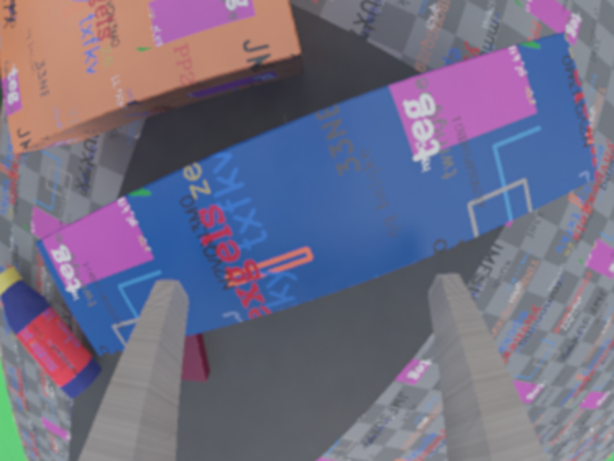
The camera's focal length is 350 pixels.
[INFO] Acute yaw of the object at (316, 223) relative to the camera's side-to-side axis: 21°
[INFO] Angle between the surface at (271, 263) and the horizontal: 0°
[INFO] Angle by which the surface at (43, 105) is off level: 0°
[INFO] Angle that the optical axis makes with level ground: 72°
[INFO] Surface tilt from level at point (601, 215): 0°
